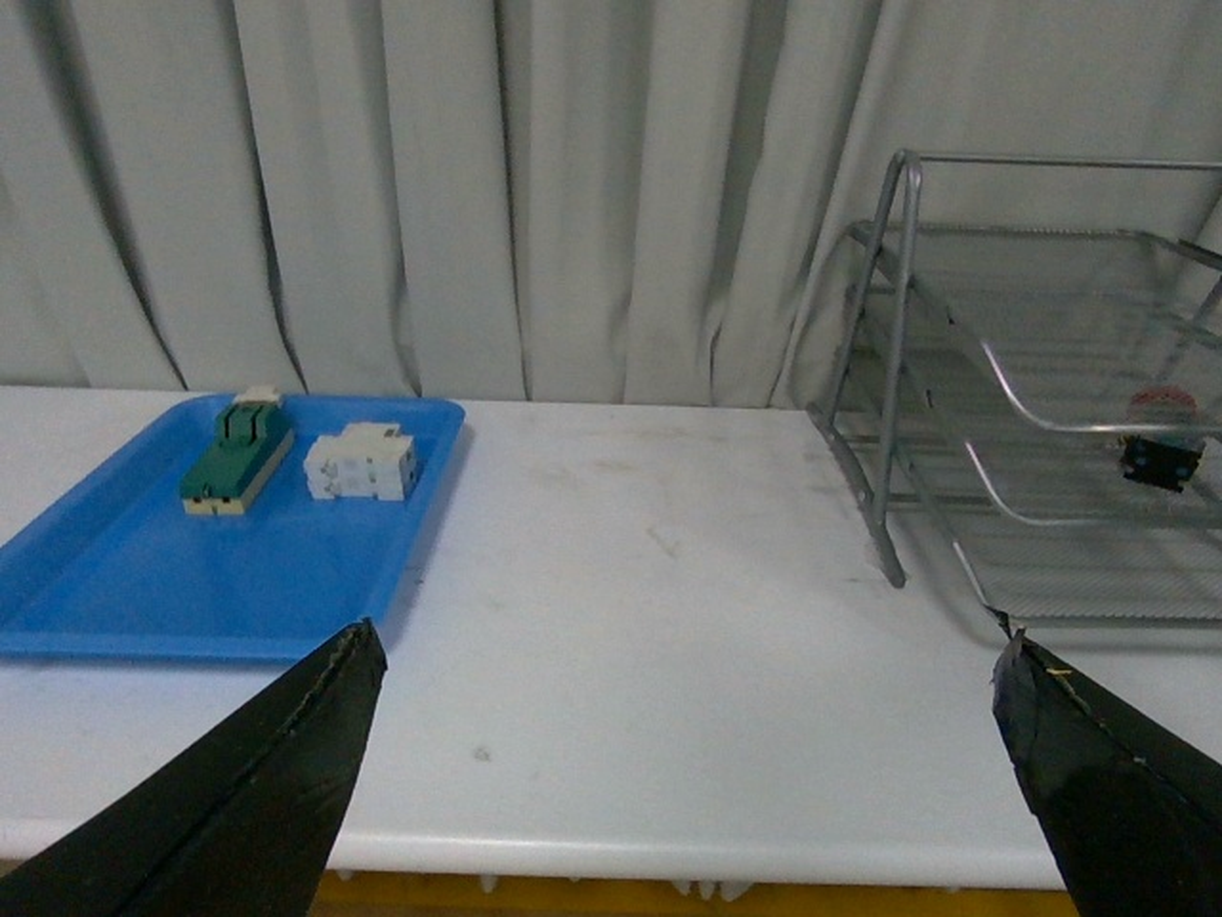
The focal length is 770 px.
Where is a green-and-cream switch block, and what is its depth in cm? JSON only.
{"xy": [235, 453], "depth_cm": 61.1}
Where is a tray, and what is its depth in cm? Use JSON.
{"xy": [115, 575], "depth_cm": 52.1}
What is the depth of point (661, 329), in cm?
71.4
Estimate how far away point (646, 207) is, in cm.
64.5
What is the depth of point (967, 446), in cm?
45.5
